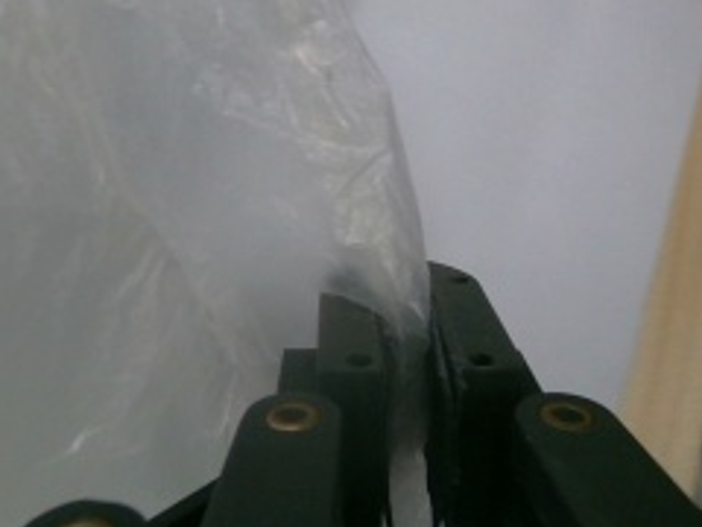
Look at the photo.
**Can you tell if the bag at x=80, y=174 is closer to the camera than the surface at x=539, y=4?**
yes

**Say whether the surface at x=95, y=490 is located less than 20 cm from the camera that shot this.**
yes

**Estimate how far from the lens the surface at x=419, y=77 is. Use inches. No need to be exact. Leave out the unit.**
6

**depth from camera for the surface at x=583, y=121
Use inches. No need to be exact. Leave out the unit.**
6

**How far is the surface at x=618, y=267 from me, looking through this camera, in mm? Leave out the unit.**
143

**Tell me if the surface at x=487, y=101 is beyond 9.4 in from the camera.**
no

